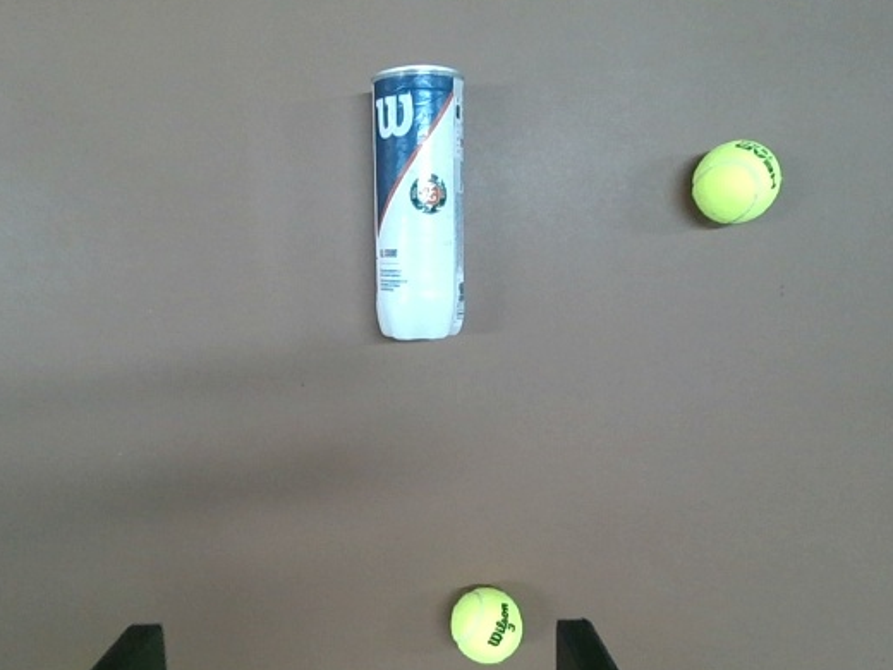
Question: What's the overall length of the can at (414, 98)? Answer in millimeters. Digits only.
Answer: 208

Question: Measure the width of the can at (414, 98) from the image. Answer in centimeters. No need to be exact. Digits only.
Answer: 7

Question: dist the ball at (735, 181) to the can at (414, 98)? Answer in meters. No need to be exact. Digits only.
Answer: 0.26

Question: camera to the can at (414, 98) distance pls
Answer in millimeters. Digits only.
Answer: 504

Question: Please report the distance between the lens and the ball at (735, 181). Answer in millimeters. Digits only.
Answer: 529

